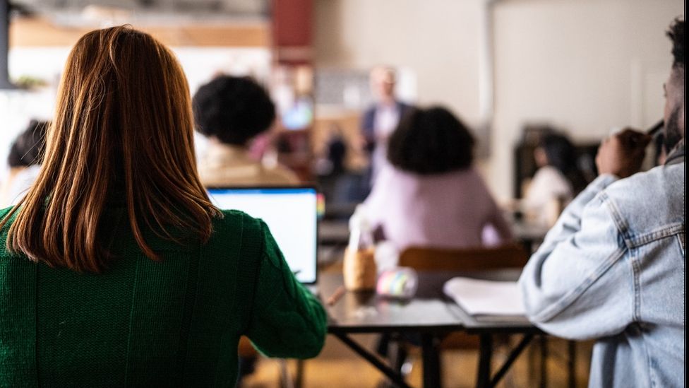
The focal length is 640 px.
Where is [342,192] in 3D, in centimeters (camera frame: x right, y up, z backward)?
(-2, 1, -569)

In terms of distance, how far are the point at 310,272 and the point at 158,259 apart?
0.79 meters

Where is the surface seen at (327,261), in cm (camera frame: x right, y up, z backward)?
(-10, -40, -379)

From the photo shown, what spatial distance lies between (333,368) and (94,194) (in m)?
2.57

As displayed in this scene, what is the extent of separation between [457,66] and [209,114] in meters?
5.26

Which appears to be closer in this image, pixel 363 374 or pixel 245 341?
pixel 245 341

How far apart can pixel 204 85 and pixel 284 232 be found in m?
1.08

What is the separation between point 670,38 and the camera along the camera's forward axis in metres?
1.22

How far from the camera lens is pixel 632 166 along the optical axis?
134 centimetres

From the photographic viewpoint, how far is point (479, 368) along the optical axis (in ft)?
5.44

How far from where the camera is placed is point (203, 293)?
982 mm

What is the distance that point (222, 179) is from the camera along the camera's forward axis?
237 cm

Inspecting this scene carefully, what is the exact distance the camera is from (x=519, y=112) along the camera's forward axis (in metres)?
7.32

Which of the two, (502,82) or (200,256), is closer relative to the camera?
(200,256)

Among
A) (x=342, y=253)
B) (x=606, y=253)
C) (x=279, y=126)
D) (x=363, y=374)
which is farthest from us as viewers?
(x=279, y=126)

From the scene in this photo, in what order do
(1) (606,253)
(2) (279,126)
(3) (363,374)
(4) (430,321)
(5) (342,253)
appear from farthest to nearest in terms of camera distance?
1. (2) (279,126)
2. (5) (342,253)
3. (3) (363,374)
4. (4) (430,321)
5. (1) (606,253)

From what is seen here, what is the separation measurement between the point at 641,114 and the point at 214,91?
1539 millimetres

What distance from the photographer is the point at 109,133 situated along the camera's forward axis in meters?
0.98

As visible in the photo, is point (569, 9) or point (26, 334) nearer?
point (26, 334)

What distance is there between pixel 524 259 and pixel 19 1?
697 centimetres

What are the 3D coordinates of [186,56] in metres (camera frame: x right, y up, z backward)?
(-2.41, 2.09, -9.79)

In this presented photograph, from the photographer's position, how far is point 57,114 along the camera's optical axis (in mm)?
1005

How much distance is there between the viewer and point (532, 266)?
133 cm
